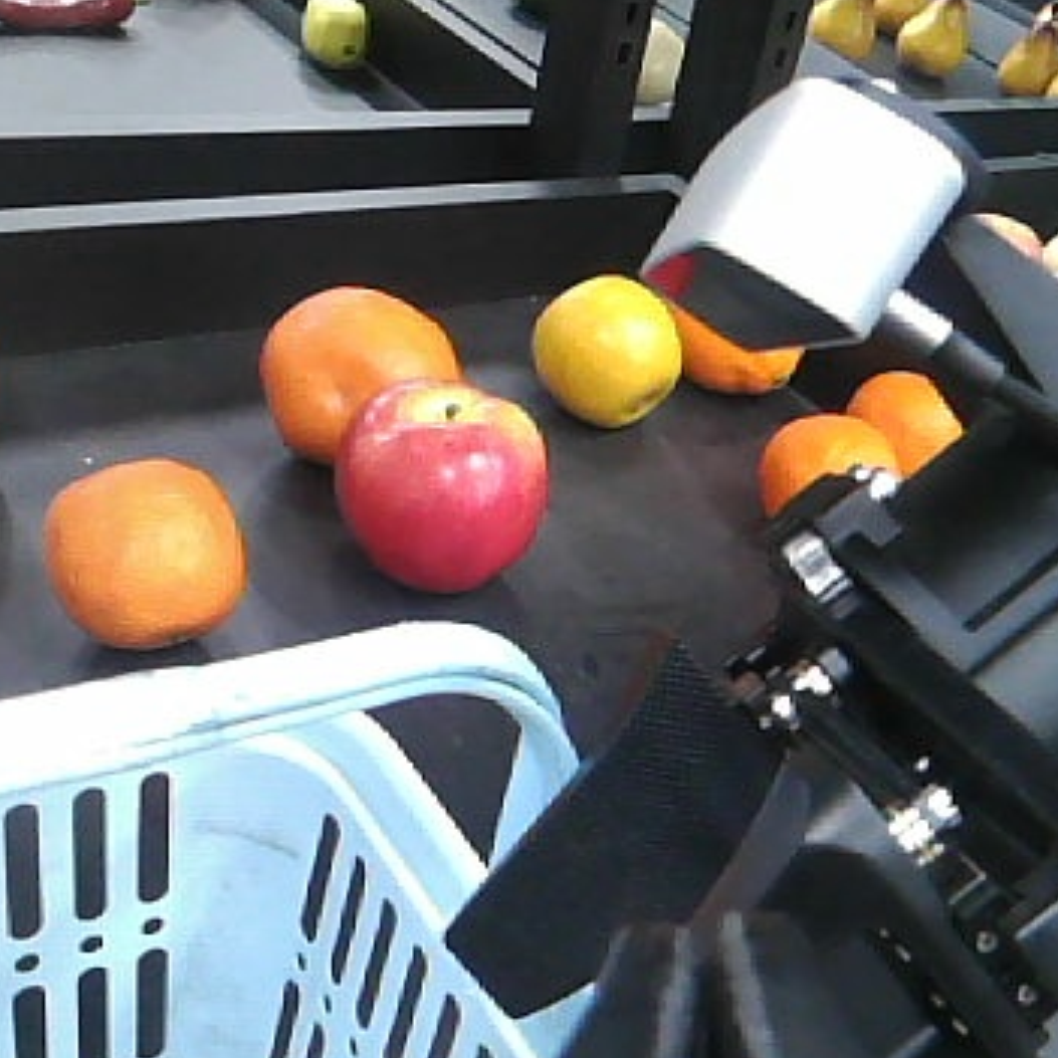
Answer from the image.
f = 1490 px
Input: Should a planner that only sees the right half of the picture be able to grasp the orange at (143,532)?
Output: no
Input: Would a left-to-right scan of this photo reach the red apple before the orange at (143,532)?
Output: no
Input: Suppose a leash fixed at the camera lets a toy go as far as the basket handle at most. Could the toy get to the red apple?
Output: no
Input: Sorting detections by x descending, would the basket handle come after or before an object sitting exactly at the image centre?
Output: after
Input: Ranked by vertical place in the image, with rank 1 nearest the top edge, which of the orange at (143,532) or the basket handle has the lower-numbered rank?
Output: the orange
Input: If the camera moved only as far as the basket handle is away, would it still fall short of the red apple?
Output: yes
